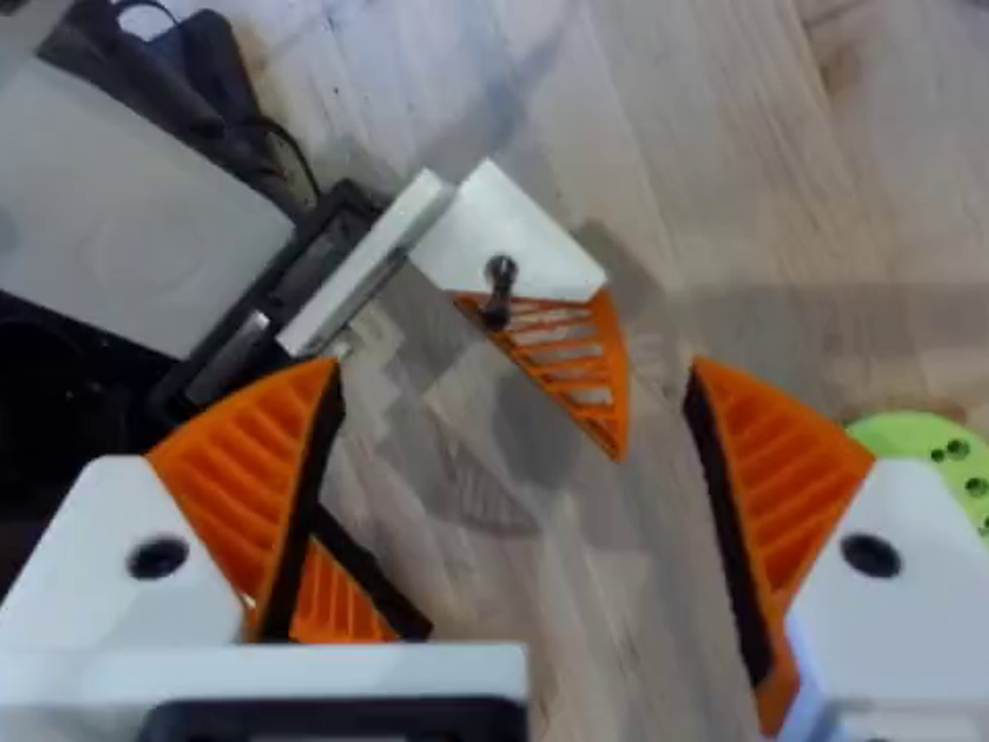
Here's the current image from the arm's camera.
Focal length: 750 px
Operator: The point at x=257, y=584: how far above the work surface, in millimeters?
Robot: 330
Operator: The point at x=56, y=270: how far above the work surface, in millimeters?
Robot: 244
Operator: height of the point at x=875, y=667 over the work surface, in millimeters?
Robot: 324
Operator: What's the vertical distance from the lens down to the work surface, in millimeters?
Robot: 405
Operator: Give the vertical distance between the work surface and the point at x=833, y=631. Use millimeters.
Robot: 320
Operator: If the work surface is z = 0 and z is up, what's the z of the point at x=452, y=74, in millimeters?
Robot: 0
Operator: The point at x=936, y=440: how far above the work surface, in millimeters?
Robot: 18
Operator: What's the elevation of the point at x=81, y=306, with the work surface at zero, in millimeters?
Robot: 234
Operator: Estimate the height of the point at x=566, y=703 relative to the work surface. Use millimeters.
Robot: 0
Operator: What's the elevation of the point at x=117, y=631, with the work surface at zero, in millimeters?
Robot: 343
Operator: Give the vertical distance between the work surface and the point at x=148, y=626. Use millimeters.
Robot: 341
